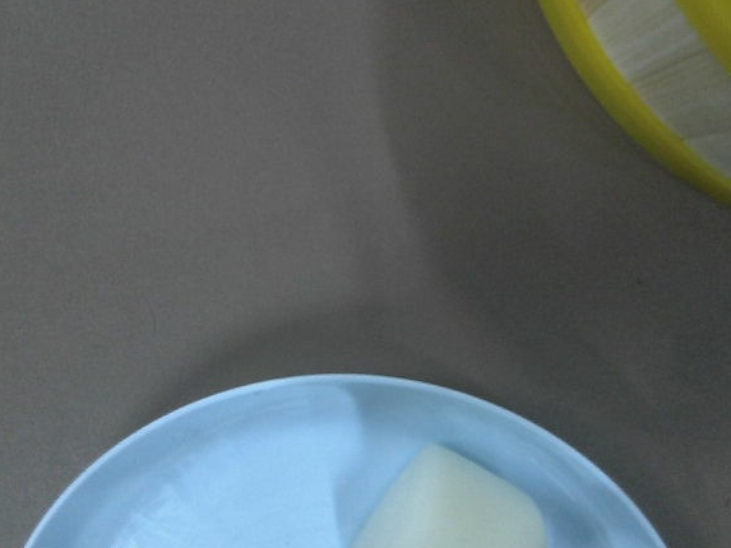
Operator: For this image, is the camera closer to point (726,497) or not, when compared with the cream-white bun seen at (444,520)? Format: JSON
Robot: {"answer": false}
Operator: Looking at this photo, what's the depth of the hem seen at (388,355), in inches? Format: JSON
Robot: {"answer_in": null}
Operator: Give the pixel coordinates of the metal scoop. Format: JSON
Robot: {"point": null}
